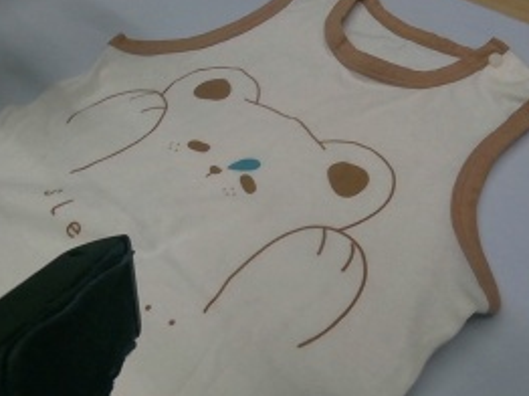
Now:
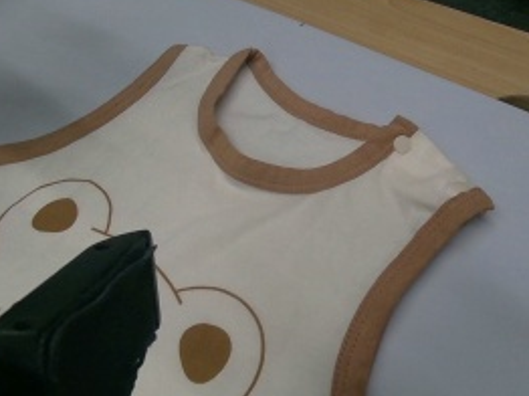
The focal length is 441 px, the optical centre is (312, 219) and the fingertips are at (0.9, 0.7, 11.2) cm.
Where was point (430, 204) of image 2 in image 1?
[521, 97]
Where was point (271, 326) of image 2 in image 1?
[398, 167]
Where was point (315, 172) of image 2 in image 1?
[425, 74]
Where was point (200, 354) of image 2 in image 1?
[345, 179]
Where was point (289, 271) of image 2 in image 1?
[409, 135]
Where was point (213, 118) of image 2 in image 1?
[340, 31]
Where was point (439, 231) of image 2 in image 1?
[528, 114]
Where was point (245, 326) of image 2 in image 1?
[378, 166]
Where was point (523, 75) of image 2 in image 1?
out of view
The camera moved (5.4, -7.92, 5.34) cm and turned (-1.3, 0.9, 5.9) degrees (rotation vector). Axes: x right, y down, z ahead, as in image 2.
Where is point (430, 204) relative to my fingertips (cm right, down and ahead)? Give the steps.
In image 1: (521, 97)
Lens distortion: small
Without the rotation = (521, 97) rotated by (1.3, -0.9, -5.9) degrees = (500, 67)
Parallax in y = 67 - 204 = -137 px
Pixels from centre = 67 - 219 = -152 px
Depth = (focal length × move down - pixels from centre × move ahead) / parallax = (441 × (-7.92) - (-152) × 5.34) / (-137) = (-3492.72 - (-811.68)) / (-137) = -2681.04 / (-137) = 19.6 cm
Right of the camera = (x - centre x) × depth / focal length = (430 - 312) × 19.6 / 441 = 5.2 cm
Down from the camera = (y - centre y) × depth / focal length = (204 - 219) × 19.6 / 441 = -0.7 cm
Offset = (right, down, depth) - fingertips = (5.2, -0.7, 19.6) - (0.9, 0.7, 11.2) = (4.3, -1.4, 8.4) cm
Is that point where the fingertips would close? no
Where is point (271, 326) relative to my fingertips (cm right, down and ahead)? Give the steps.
In image 1: (398, 167)
Lens distortion: small
Without the rotation = (398, 167) rotated by (1.3, -0.9, -5.9) degrees = (385, 149)
Parallax in y = 149 - 326 = -177 px
Pixels from centre = 149 - 219 = -70 px
Depth = (focal length × move down - pixels from centre × move ahead) / parallax = (441 × (-7.92) - (-70) × 5.34) / (-177) = (-3492.72 - (-373.8)) / (-177) = -3118.92 / (-177) = 17.6 cm
Right of the camera = (x - centre x) × depth / focal length = (271 - 312) × 17.6 / 441 = -1.6 cm
Down from the camera = (y - centre y) × depth / focal length = (326 - 219) × 17.6 / 441 = 4.3 cm
Offset = (right, down, depth) - fingertips = (-1.6, 4.3, 17.6) - (0.9, 0.7, 11.2) = (-2.5, 3.6, 6.4) cm
Is that point where the fingertips would close? no
